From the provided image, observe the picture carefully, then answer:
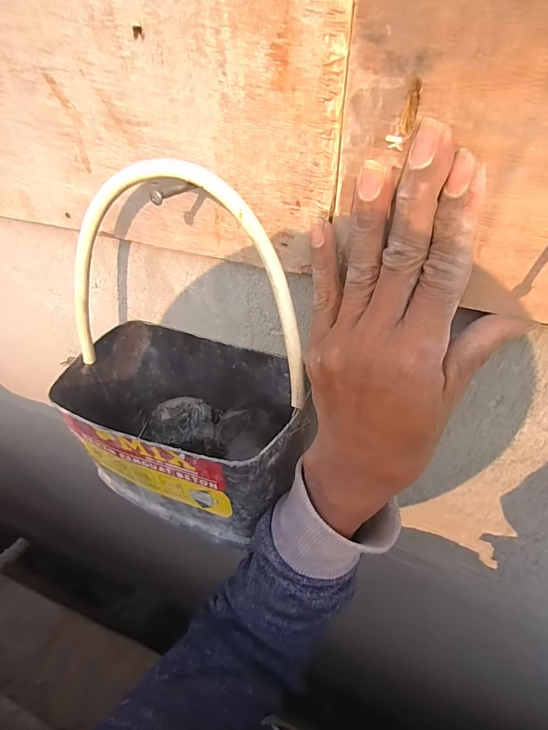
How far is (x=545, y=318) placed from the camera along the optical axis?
20.0 centimetres

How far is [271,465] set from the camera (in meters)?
0.256

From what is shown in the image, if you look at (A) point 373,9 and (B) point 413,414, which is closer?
(A) point 373,9

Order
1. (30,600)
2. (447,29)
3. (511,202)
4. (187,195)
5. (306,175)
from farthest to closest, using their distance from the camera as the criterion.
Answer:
(30,600) > (187,195) > (306,175) > (511,202) > (447,29)

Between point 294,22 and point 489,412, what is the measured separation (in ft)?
0.821

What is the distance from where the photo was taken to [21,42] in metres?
0.193

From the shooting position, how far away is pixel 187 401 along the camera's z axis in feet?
1.265

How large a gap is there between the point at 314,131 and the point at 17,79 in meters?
0.166

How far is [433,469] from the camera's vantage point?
13.84 inches

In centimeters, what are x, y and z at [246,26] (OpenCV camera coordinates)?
(-1.1, -13.5, 15.9)

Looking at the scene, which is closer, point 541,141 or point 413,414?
point 541,141

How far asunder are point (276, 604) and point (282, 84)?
310 millimetres

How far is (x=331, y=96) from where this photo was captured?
6.56 inches

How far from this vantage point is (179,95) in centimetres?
18.6

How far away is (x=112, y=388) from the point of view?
1.179 ft

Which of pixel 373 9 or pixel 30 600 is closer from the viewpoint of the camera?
pixel 373 9

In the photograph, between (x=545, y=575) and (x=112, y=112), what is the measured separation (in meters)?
0.560

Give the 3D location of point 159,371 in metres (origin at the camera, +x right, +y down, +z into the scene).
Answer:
(-0.118, 0.007, 0.391)

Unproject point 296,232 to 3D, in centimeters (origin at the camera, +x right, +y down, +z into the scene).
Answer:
(1.2, -7.3, 21.7)

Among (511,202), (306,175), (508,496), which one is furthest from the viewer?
(508,496)

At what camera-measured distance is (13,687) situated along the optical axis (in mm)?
1105

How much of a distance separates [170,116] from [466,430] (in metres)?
0.282

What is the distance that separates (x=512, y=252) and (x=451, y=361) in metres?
0.057
